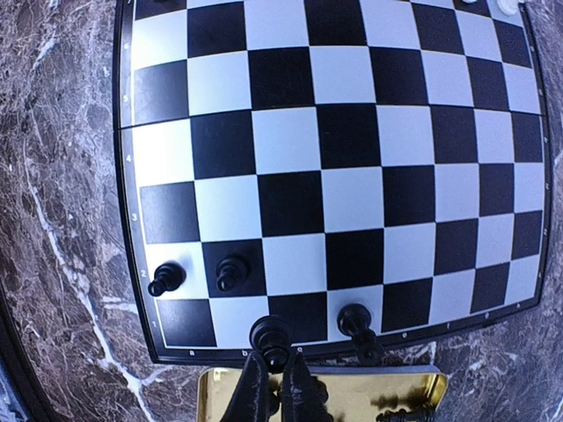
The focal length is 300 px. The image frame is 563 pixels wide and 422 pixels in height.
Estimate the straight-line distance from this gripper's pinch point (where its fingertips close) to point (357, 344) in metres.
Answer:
0.054

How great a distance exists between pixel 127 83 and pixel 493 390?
0.362 metres

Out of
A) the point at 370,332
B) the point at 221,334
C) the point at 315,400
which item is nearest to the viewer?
the point at 315,400

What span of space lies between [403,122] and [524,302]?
15.9 cm

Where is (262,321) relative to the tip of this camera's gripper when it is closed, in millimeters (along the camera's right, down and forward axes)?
(-4, -13, 9)

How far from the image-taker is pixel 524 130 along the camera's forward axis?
5.56 inches

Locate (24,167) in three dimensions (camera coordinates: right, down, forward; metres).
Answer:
(-0.177, -0.031, 0.161)

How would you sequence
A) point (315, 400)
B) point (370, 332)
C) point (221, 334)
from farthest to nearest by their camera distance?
point (221, 334) > point (370, 332) > point (315, 400)

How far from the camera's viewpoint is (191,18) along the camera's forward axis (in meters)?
0.135

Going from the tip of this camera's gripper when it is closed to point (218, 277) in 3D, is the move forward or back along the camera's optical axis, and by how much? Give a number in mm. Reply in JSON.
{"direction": "forward", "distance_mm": 44}

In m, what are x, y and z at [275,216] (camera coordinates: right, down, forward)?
(0.001, 0.002, 0.149)

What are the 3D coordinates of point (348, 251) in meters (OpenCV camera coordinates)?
(0.039, 0.020, 0.151)

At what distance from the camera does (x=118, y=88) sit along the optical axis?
0.461ft

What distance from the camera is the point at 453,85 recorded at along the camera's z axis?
13.8cm

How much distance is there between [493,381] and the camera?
0.606ft

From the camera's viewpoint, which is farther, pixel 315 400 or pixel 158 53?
pixel 158 53

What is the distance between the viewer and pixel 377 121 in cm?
14.2

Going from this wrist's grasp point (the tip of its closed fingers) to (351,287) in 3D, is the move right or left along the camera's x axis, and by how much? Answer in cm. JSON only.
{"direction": "right", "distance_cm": 4.1}

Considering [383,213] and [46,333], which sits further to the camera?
[46,333]

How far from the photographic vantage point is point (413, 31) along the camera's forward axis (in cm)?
13.5

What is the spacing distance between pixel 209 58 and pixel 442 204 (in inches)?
5.74

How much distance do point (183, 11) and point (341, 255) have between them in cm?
15.7

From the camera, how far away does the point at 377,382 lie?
180 millimetres

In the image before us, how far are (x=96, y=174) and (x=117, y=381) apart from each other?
0.154 m

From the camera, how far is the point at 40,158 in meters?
0.161

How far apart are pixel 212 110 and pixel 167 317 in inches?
4.55
